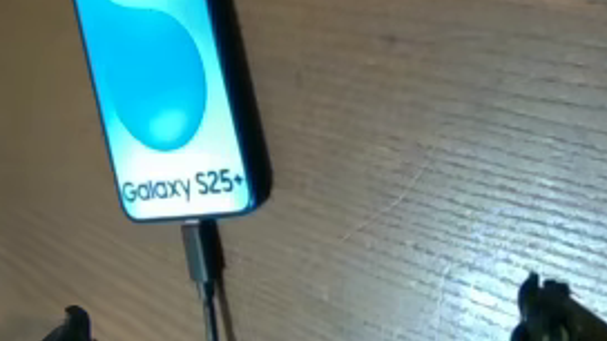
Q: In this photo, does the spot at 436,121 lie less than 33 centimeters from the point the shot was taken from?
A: yes
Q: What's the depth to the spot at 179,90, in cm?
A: approx. 26.7 centimeters
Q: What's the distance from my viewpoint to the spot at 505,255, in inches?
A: approx. 8.6 inches
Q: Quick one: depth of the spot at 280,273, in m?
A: approx. 0.271 meters
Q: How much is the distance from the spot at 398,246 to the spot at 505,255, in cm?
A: approx. 3.6 centimeters
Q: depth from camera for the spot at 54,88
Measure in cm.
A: approx. 32.3 centimeters
